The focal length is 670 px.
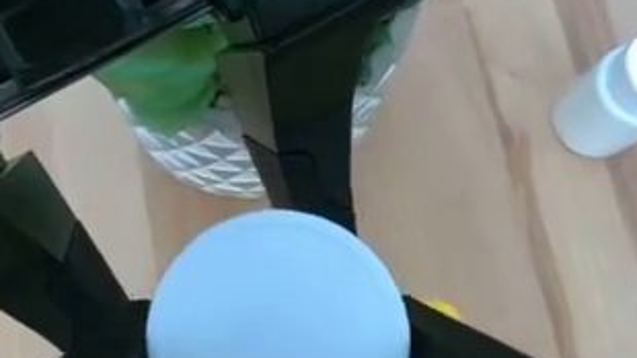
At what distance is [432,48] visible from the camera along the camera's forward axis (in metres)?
0.378

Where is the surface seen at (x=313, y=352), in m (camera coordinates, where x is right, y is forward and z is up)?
(-0.001, 0.091, -0.024)

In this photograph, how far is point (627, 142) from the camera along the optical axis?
13.59 inches

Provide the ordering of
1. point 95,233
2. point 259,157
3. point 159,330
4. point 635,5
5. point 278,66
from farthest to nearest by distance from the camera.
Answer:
point 635,5 > point 95,233 > point 259,157 > point 278,66 > point 159,330

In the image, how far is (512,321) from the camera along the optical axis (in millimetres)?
342

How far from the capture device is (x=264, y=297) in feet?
0.304

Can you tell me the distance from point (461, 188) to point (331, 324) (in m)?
0.275

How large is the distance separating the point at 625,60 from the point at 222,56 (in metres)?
0.225

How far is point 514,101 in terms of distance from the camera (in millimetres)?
372

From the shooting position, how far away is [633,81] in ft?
1.003

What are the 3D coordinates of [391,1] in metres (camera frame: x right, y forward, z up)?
(0.012, 0.121, 0.031)

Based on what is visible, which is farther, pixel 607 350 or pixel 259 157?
pixel 607 350

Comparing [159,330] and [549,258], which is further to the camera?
[549,258]

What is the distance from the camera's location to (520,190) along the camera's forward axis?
0.360m

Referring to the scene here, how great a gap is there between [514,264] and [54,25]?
0.965 feet

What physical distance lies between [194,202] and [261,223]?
0.841 feet

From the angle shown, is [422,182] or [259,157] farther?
[422,182]

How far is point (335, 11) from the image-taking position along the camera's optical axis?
0.382 feet

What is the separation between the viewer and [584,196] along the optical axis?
1.184 feet

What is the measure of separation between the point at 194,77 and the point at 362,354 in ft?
0.469

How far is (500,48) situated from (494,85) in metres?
0.022

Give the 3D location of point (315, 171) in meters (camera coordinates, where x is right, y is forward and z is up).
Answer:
(-0.001, 0.131, 0.001)

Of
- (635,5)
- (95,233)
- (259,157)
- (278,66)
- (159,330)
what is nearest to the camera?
(159,330)
